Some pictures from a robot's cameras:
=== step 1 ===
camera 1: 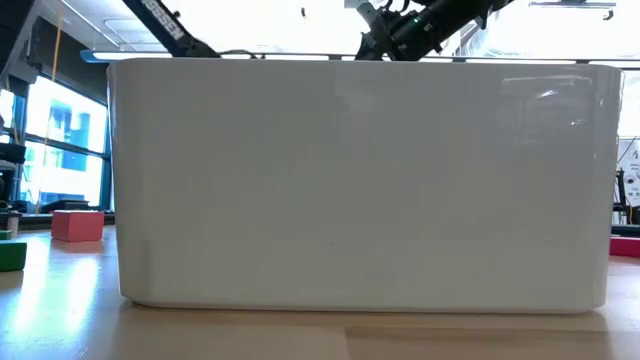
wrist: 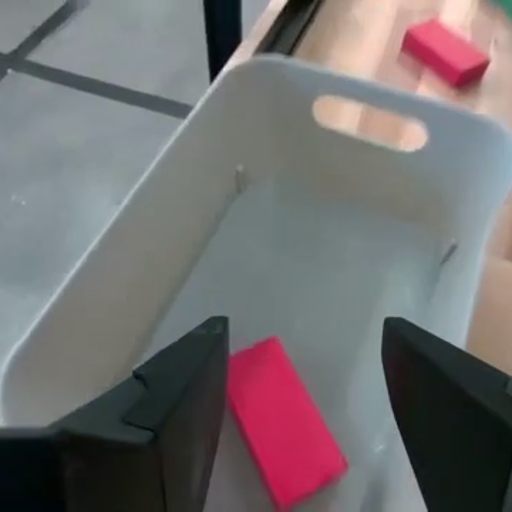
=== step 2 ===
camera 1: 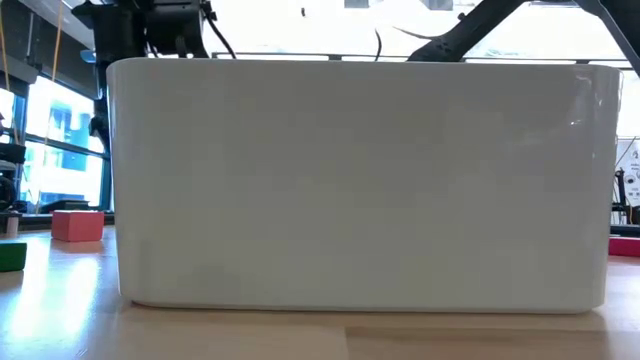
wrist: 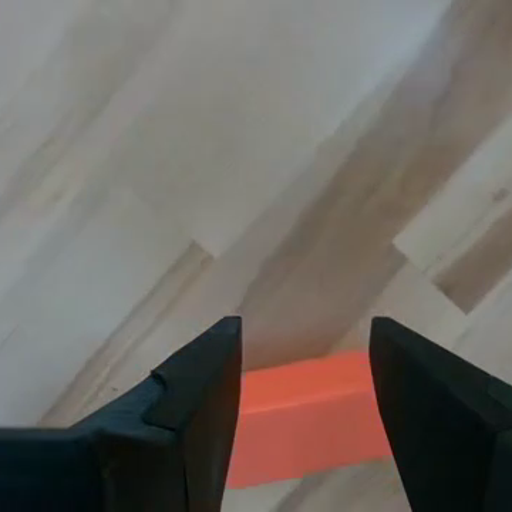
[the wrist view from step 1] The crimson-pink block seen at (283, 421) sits 82 mm from the gripper's fingertips.
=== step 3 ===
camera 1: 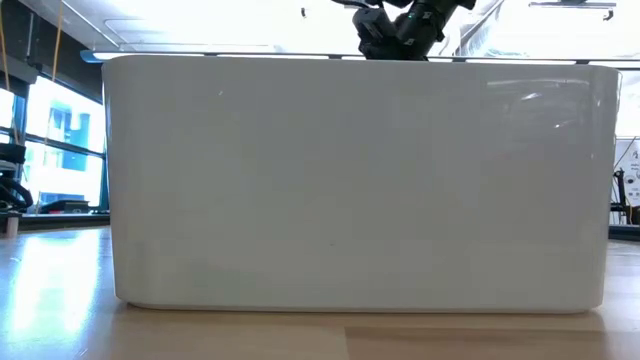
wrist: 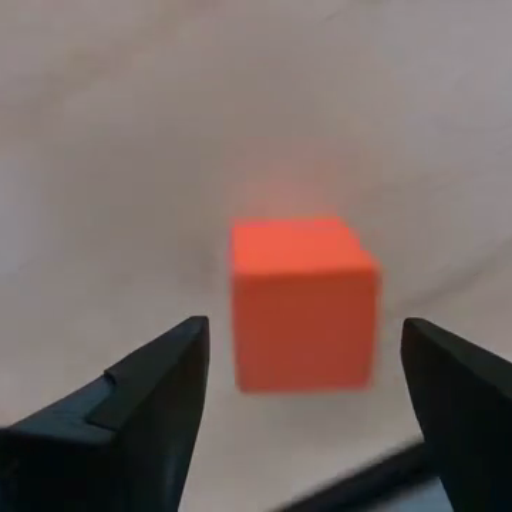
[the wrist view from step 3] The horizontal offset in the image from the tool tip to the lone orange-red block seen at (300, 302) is 4 mm to the left.
